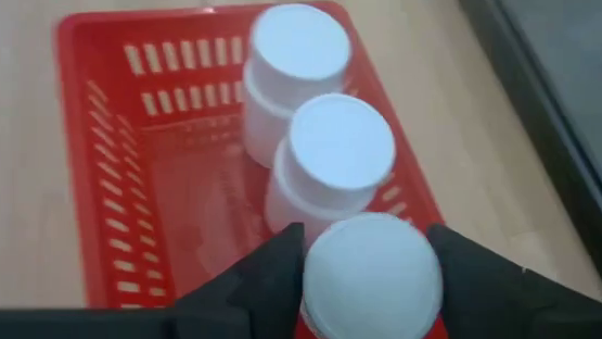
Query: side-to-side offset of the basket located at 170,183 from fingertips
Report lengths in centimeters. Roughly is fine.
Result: Left 9 centimeters.
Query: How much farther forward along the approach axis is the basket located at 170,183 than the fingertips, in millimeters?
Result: 60 millimeters.
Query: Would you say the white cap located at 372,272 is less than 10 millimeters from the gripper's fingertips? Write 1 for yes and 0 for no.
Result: 0
